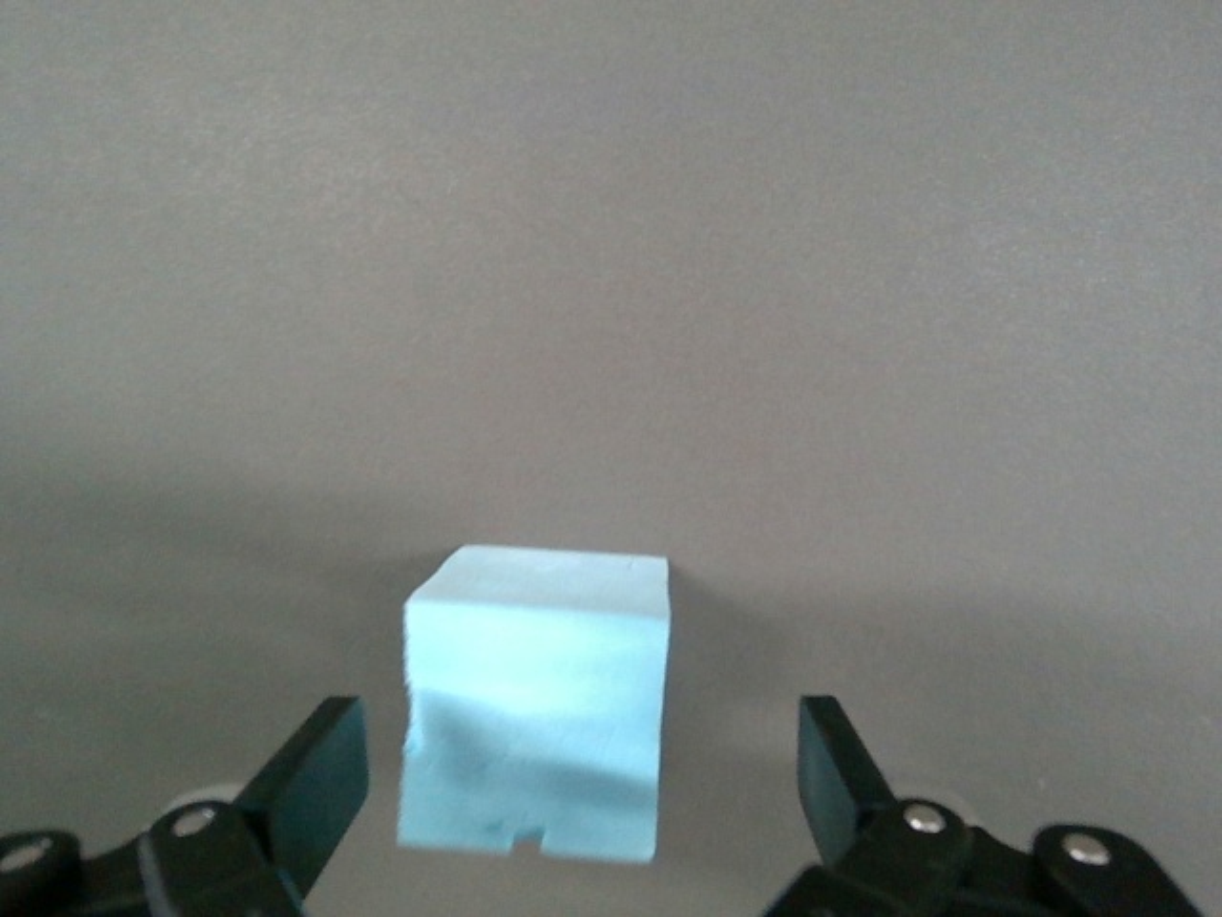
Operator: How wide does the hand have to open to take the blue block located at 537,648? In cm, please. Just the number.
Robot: 5.8
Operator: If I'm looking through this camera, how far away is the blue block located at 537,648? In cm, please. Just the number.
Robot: 16.8
